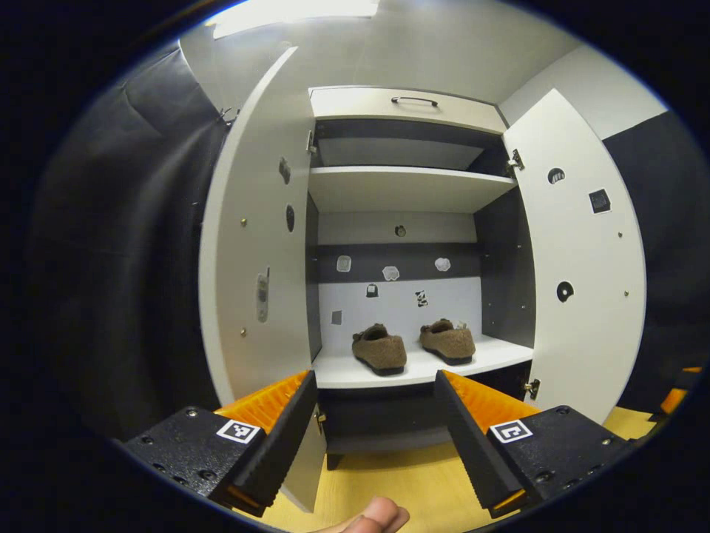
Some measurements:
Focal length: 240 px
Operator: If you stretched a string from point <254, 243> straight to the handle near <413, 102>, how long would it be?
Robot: 52.2 cm
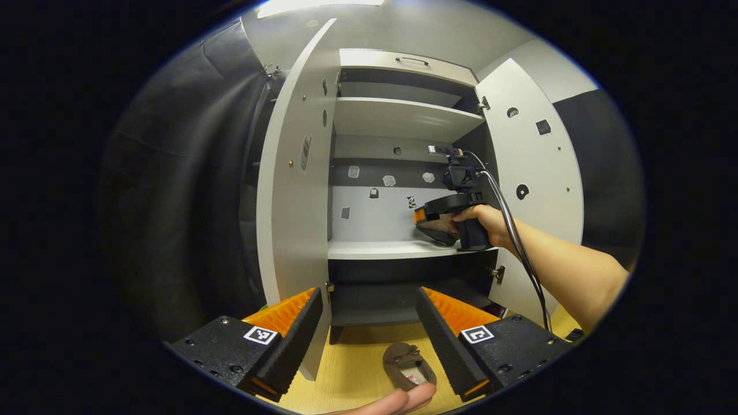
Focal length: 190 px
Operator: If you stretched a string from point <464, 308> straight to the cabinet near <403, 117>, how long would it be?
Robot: 56.8 cm
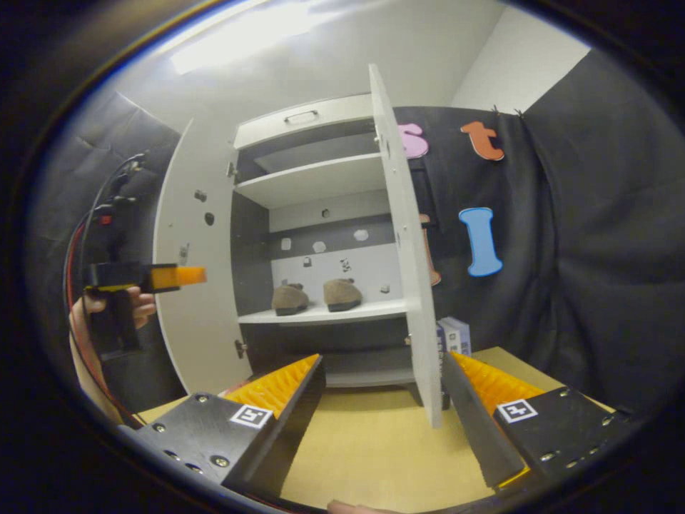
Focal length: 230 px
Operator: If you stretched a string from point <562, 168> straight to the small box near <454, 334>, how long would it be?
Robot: 97.4 cm
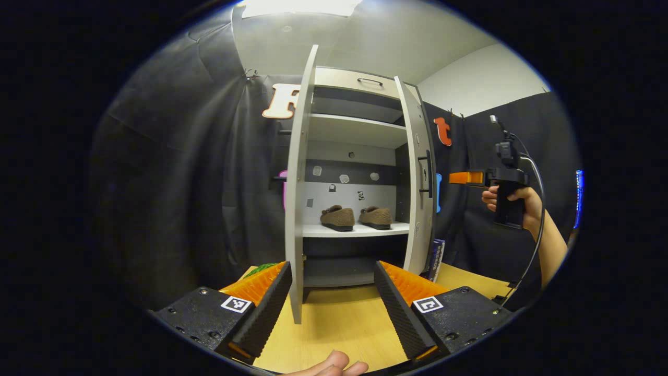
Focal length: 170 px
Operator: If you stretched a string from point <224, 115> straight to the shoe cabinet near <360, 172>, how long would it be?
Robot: 75.0 cm
